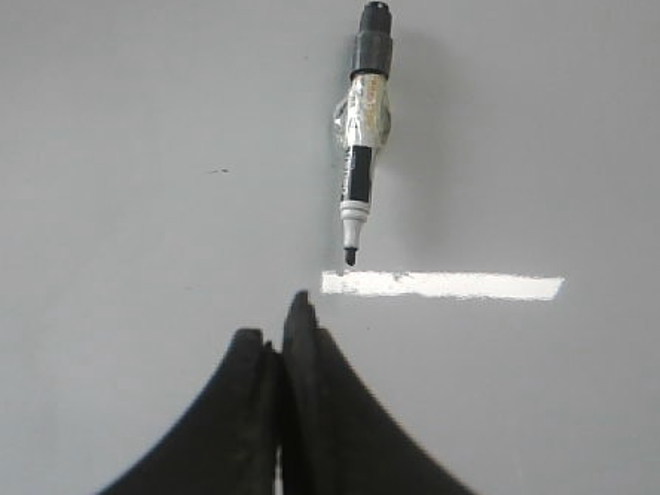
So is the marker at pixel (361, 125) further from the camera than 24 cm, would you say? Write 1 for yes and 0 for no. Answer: 1
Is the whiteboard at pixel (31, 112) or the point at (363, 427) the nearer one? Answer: point at (363, 427)
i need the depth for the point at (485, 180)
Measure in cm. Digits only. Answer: 38.4
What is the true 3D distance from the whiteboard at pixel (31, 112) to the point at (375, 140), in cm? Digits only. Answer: 18.0
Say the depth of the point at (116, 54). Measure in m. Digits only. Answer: 0.380
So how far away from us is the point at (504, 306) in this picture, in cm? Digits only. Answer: 37.5
